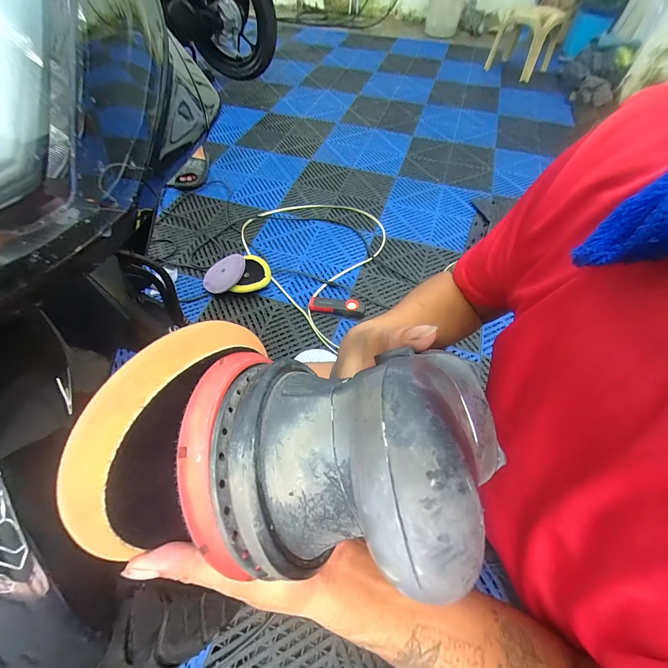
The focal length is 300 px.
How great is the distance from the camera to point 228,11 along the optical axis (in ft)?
3.999

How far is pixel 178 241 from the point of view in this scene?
3.456 ft

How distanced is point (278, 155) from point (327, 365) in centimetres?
121.7

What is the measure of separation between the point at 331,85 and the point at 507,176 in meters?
1.049

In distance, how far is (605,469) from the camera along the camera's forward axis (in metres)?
0.175

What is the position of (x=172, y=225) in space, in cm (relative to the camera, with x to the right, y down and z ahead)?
(-59.3, -40.0, 110.2)

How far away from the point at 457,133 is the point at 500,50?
1008 millimetres

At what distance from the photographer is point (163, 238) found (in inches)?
41.63

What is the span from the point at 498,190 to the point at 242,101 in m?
1.416

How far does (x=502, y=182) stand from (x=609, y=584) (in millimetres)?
1440

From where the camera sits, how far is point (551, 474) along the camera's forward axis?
0.217m

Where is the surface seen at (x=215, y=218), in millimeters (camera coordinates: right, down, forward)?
(-444, -432, 1124)

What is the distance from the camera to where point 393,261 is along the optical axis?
1026 mm

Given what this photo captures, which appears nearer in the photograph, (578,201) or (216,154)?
(578,201)

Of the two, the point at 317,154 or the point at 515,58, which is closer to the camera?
the point at 317,154

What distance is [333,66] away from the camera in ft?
5.119

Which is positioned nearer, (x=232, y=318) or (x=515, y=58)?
(x=232, y=318)

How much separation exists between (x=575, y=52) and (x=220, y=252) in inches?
86.53

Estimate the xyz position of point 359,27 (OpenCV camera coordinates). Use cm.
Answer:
(14.0, -168.3, 164.5)

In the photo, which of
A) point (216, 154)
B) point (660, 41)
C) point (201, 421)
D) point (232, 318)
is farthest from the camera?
point (660, 41)

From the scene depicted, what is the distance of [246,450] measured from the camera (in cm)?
12.1

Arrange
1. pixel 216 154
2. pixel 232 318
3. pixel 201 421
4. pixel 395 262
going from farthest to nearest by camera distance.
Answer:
pixel 216 154, pixel 395 262, pixel 232 318, pixel 201 421

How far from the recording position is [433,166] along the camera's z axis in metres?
1.322
